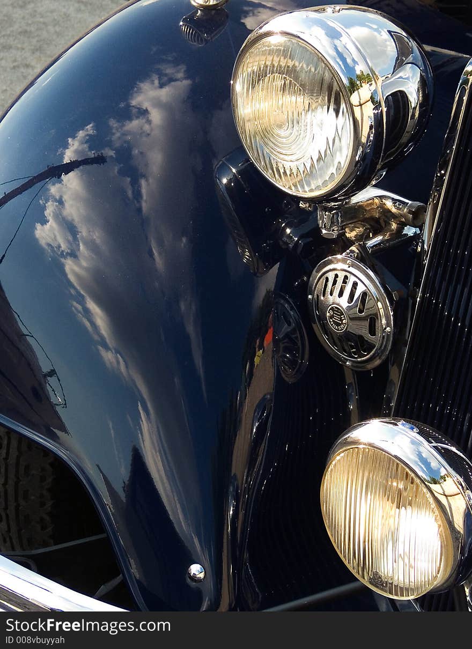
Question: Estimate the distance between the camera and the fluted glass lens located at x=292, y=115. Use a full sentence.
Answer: The z-distance from the camera to the fluted glass lens located at x=292, y=115 is 1.36 meters.

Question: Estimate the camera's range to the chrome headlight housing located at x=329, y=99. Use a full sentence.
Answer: The range from the camera to the chrome headlight housing located at x=329, y=99 is 1.32 meters.

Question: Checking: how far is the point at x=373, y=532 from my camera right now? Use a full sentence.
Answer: The depth of the point at x=373, y=532 is 1.34 meters.

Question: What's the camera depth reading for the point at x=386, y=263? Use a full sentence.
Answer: The camera is separated from the point at x=386, y=263 by 1.49 meters.

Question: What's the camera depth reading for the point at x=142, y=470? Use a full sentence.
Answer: The point at x=142, y=470 has a depth from the camera of 1.44 meters.

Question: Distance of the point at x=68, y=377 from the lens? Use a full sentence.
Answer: The depth at the point at x=68, y=377 is 1.49 meters.

